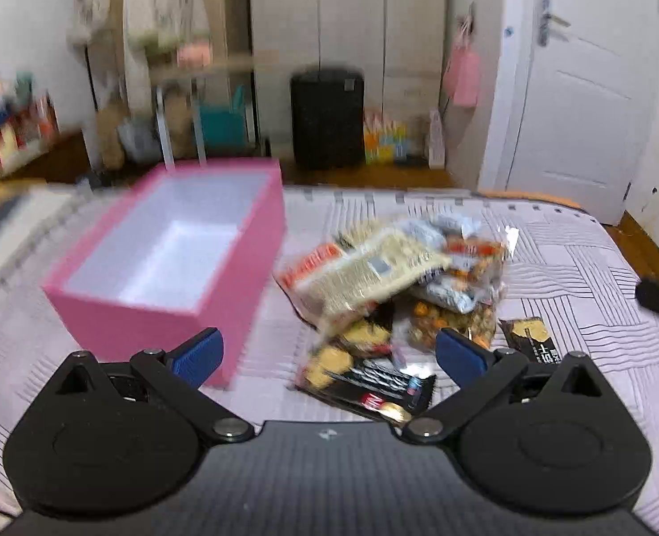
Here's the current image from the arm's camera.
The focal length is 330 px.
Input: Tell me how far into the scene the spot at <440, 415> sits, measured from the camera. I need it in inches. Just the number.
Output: 2.5
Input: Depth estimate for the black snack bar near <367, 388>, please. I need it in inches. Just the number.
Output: 11.2
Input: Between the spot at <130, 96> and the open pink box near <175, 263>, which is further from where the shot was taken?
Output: spot at <130, 96>
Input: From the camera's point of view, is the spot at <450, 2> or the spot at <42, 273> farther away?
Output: spot at <450, 2>
